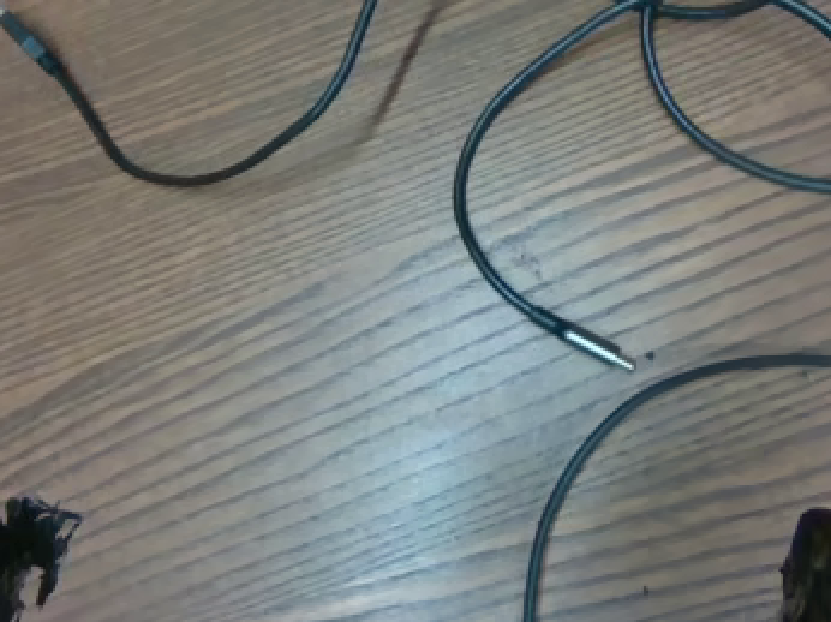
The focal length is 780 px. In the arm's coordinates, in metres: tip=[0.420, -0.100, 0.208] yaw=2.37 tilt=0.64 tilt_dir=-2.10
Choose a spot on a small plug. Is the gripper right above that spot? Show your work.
Small plug: at (37, 49)
Where the gripper would land: (508, 454)
Error right in the picture ~ -0.223 m
Error up in the picture ~ 0.185 m
Picture right, in the arm's axes = (cos(yaw), sin(yaw)) = (cos(2.37), sin(2.37)) = (-0.717, 0.697)
Picture up, in the arm's axes = (-sin(yaw), cos(yaw)) = (-0.697, -0.717)
Move = error right * picture right + error up * picture up = -0.223 * (-0.717, 0.697) + 0.185 * (-0.697, -0.717) = (0.031, -0.288) m
Goal = tip + move = (0.420, -0.100) + (0.031, -0.288) = (0.451, -0.388) m
Length of the move = sqrt(0.031**2 + (-0.288)**2) = 0.290 m
Lined up (within 0.02 m)? 0.290 >= 0.02, so no
